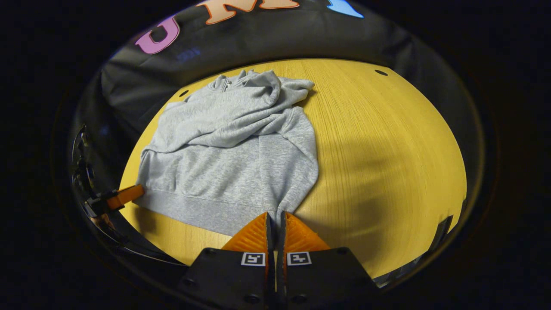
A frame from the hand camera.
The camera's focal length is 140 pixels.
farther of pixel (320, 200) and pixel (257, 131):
pixel (257, 131)
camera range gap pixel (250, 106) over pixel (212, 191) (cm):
6.0
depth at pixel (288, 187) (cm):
17.1
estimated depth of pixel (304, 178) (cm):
17.4
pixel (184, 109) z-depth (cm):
27.0
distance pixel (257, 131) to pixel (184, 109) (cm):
22.7
